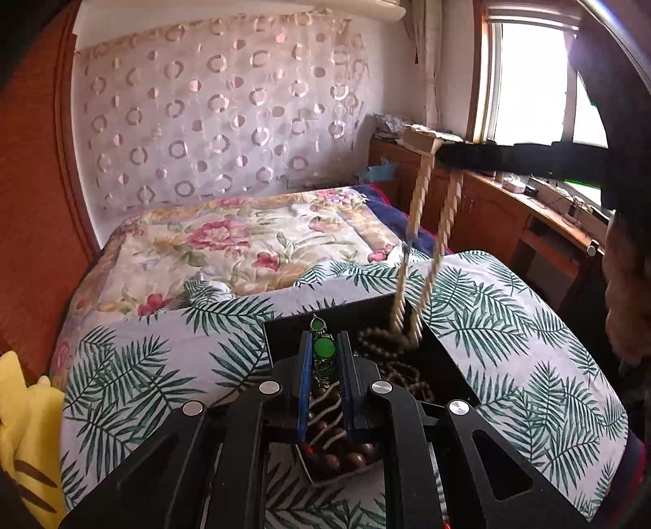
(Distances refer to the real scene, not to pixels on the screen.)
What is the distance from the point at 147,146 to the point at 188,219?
3.190 feet

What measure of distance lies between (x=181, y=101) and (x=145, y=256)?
1291 millimetres

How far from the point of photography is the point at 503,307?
296 mm

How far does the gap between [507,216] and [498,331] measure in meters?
1.168

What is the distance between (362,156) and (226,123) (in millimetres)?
1198

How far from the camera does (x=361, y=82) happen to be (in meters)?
1.606

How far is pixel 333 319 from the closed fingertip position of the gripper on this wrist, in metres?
0.080

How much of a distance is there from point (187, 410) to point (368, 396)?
0.059 meters

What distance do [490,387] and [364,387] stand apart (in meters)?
0.213

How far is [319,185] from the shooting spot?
206.4 centimetres

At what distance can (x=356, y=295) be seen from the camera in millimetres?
306

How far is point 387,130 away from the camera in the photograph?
5.934 ft

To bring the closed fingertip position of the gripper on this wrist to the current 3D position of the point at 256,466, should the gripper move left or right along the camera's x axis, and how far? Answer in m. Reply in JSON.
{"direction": "left", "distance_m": 0.016}

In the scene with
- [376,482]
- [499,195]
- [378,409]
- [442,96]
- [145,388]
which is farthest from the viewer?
[442,96]

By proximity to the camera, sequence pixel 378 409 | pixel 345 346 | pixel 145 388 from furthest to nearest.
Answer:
pixel 145 388 → pixel 345 346 → pixel 378 409

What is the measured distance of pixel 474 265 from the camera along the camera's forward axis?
0.374m

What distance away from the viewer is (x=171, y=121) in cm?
129.2

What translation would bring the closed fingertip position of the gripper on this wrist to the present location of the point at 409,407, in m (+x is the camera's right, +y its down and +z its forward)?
(0.026, 0.005, -0.064)

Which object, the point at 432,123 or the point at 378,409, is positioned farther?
the point at 432,123

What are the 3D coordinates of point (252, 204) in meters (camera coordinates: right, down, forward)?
(-0.376, -0.377, 1.217)

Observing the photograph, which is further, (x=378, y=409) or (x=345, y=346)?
(x=345, y=346)

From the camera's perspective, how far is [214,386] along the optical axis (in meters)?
0.198

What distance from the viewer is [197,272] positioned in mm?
751

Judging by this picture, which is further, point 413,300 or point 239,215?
point 239,215

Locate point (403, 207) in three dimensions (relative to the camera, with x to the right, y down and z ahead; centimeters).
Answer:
(60.7, -54.1, 183.3)

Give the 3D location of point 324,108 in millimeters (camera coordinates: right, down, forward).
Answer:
(-4, -1337, 1665)

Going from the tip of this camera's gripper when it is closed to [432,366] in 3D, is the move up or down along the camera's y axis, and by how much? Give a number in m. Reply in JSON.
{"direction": "down", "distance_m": 0.040}
